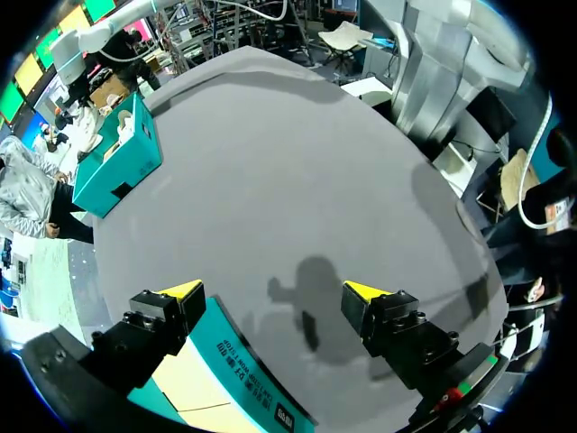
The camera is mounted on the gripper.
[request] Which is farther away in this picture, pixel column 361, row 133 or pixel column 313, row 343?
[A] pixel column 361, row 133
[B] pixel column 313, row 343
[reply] [A] pixel column 361, row 133
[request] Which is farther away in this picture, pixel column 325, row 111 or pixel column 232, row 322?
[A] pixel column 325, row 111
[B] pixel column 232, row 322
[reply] [A] pixel column 325, row 111
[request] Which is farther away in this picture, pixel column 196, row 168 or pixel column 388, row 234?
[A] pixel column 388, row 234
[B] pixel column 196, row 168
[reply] [B] pixel column 196, row 168
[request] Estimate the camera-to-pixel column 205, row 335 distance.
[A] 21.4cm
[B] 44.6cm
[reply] [A] 21.4cm
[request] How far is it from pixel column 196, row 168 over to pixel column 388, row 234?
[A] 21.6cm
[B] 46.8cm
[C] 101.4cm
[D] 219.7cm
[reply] [B] 46.8cm
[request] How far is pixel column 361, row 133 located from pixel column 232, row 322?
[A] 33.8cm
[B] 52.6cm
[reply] [B] 52.6cm
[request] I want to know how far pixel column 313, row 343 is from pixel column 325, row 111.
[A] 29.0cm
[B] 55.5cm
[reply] [B] 55.5cm
